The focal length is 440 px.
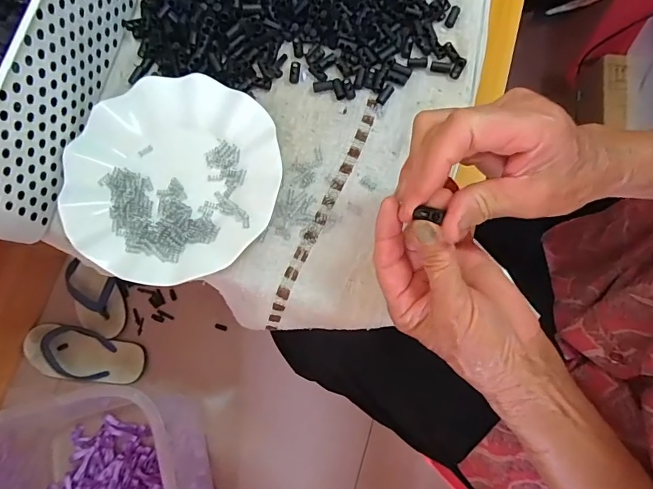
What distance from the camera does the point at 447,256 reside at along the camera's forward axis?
10.29 inches

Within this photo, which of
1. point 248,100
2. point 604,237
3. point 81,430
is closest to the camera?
point 248,100

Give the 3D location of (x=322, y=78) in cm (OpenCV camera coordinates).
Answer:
(-0.4, -15.3, 40.3)

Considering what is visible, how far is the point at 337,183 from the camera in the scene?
0.38m

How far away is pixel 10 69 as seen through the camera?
30.4 cm

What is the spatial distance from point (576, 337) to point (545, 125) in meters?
0.21

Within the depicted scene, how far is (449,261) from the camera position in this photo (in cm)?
26.1

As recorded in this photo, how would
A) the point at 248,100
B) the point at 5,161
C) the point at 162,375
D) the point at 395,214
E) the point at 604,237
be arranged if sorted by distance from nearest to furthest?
1. the point at 395,214
2. the point at 5,161
3. the point at 248,100
4. the point at 604,237
5. the point at 162,375

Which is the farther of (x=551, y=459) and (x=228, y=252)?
(x=228, y=252)

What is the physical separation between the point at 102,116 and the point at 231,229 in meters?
0.16

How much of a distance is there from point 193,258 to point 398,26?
0.928 feet

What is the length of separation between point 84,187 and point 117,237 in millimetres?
57

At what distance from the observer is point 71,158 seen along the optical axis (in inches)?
14.94

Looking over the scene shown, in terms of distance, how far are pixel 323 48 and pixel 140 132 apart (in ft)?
0.61

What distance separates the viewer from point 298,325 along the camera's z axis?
0.39 meters

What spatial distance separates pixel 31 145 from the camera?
1.112ft

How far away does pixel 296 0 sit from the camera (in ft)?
1.35

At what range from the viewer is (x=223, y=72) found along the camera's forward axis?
0.40 metres

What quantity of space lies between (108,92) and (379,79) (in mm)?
250

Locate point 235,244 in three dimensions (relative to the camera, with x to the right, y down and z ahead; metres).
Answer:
(-0.074, 0.000, 0.354)

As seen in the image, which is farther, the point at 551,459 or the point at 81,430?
the point at 81,430

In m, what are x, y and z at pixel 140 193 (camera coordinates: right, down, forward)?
(-0.164, -0.044, 0.383)

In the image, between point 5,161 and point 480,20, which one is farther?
point 480,20
